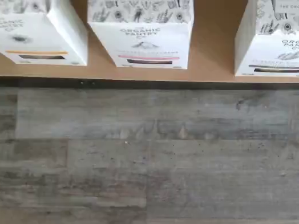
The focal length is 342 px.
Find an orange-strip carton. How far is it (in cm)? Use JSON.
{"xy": [30, 28], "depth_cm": 44.1}
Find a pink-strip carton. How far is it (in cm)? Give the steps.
Position in the image: (141, 31)
Endpoints: (95, 34), (191, 34)
Apparent size = 191 - 95 = 96 px
True size ≈ 12.2 cm
Distance = focal length × true size / apparent size = 342 × 12.2 / 96 = 43.5 cm
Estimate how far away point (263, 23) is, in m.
0.397
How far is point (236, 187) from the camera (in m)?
0.631
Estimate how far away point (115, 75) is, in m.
0.583
